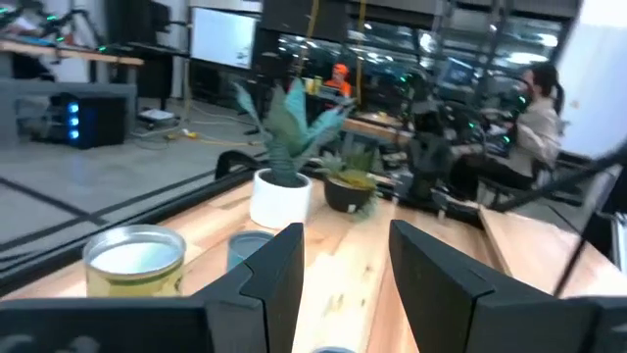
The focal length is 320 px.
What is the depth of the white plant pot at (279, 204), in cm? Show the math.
True size ≈ 9.3 cm
Opposite edges: (252, 196), (308, 203)
Apparent size = √((308 − 252)² + (203 − 196)²) = 56 px
Depth = focal length × true size / apparent size = 320 × 9.3 / 56 = 53.1 cm
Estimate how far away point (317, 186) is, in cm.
74.5
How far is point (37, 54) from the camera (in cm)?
261.8
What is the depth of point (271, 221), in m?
0.514
